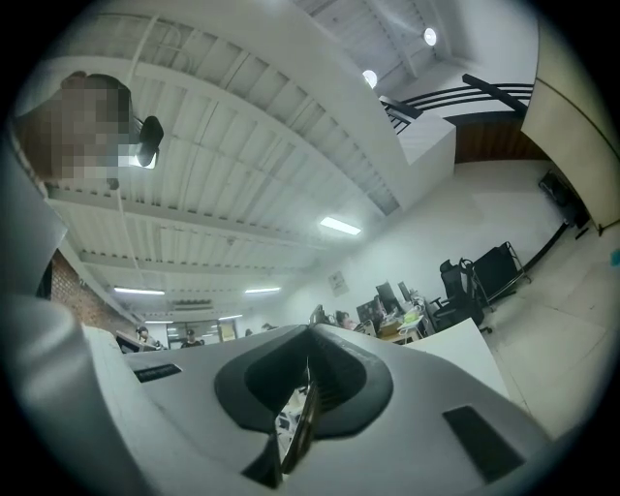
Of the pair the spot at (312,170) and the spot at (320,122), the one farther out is the spot at (312,170).
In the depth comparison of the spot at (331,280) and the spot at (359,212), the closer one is the spot at (359,212).
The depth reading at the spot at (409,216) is 3.54 m.
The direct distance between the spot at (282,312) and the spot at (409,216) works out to 5.75 m.
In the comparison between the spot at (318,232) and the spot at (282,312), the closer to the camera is the spot at (318,232).
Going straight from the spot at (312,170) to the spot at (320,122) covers 0.77 m.
